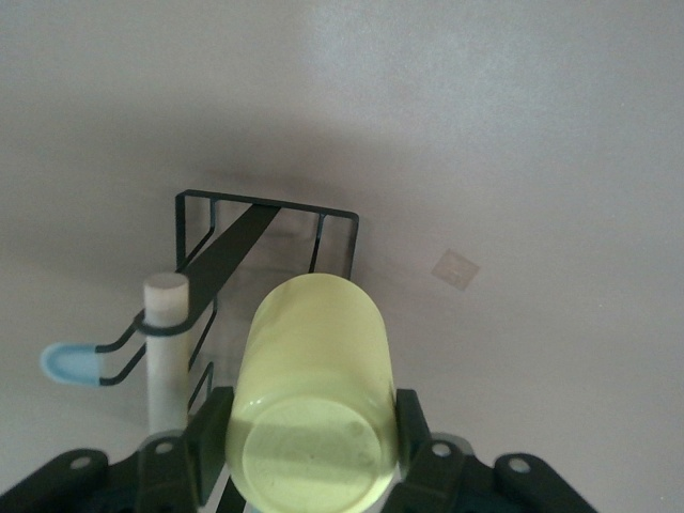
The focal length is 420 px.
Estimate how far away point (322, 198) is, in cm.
29.7
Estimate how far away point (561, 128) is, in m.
0.273
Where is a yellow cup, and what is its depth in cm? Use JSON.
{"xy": [312, 437], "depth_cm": 13.2}
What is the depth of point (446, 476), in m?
0.102
